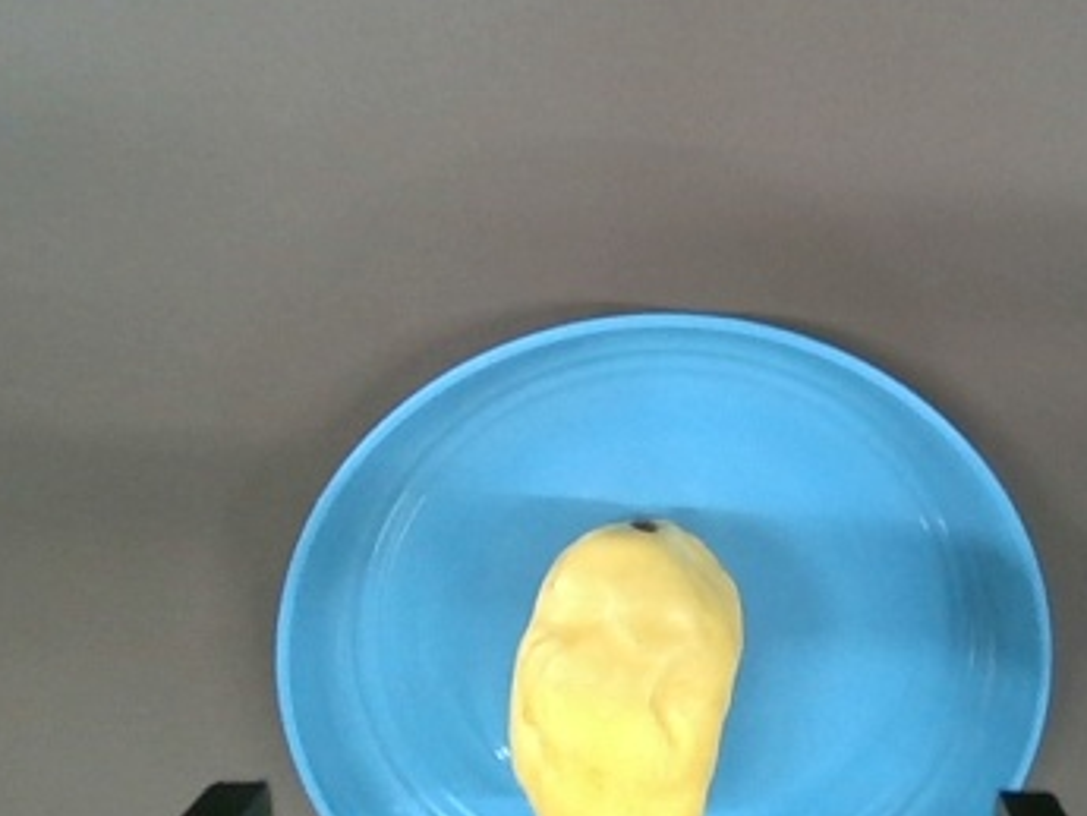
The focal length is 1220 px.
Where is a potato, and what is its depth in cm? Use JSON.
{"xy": [625, 701], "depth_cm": 27.3}
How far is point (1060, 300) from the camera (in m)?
0.31
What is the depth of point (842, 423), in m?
0.31
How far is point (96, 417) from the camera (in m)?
0.31
